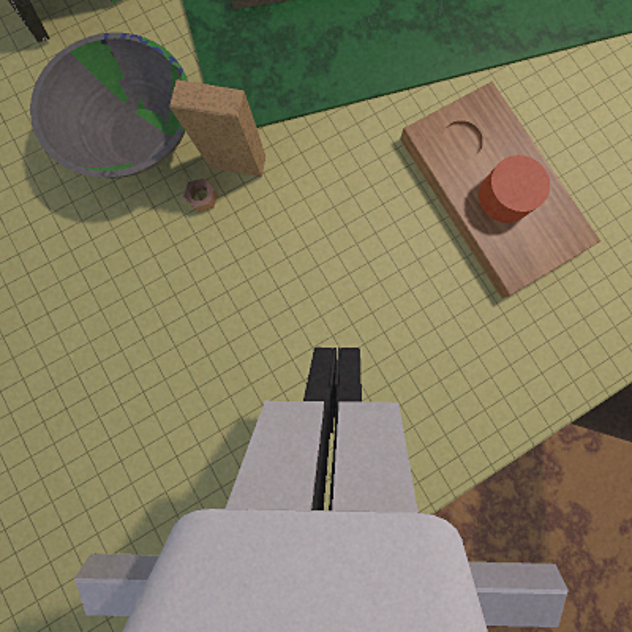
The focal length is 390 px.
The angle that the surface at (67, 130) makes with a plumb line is 33 deg.
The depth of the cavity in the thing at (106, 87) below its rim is 3.2 centimetres.
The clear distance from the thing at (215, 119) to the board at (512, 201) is 8.5 centimetres.
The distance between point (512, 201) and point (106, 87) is 24.4 centimetres.
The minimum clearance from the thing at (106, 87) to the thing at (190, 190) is 1.6 centimetres.
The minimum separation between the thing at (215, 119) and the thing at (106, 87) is 0.4 centimetres.
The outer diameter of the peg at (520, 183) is 3.3 centimetres.
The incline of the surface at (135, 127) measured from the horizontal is 0 deg.
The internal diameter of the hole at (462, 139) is 2.5 centimetres.
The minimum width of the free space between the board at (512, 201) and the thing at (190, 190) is 11.9 centimetres.
